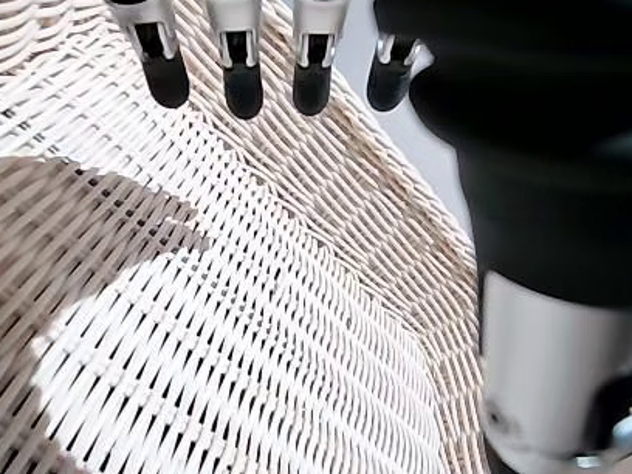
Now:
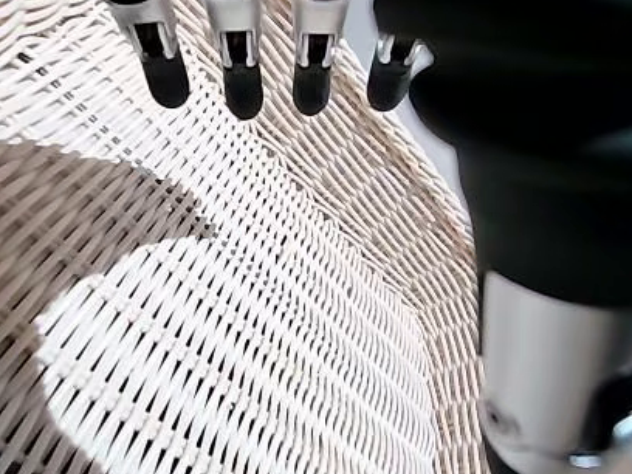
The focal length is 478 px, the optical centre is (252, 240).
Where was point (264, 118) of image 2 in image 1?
[251, 145]
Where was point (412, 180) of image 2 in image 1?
[408, 202]
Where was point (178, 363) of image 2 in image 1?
[170, 427]
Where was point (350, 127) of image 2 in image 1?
[341, 151]
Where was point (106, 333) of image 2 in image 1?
[87, 404]
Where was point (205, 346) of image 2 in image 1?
[199, 403]
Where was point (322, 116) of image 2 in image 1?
[313, 139]
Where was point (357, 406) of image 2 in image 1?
[363, 449]
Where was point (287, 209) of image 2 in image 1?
[279, 240]
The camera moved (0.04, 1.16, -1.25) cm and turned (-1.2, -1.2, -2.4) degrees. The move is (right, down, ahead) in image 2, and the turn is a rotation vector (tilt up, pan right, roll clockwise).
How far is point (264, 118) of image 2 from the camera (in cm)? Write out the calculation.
Match in image 1: (251, 145)
Lens distortion: small
Corrected for the turn = (251, 145) rotated by (1.2, 1.2, 2.4) degrees = (265, 135)
Parallax in y = 135 − 118 = 17 px
Pixels from centre = 135 − 240 = -105 px
Depth = (focal length × move down − pixels from centre × move ahead) / parallax = (478 × 1.16 − (-105) × (-1.25)) / 17 = (554.48 − 131.25) / 17 = 423.23 / 17 = 24.9 cm
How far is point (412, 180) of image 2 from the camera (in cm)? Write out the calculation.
Match in image 1: (408, 202)
Lens distortion: small
Corrected for the turn = (408, 202) rotated by (1.2, 1.2, 2.4) degrees = (421, 198)
Parallax in y = 198 − 180 = 18 px
Pixels from centre = 198 − 240 = -42 px
Depth = (focal length × move down − pixels from centre × move ahead) / parallax = (478 × 1.16 − (-42) × (-1.25)) / 18 = (554.48 − 52.5) / 18 = 501.98 / 18 = 27.9 cm
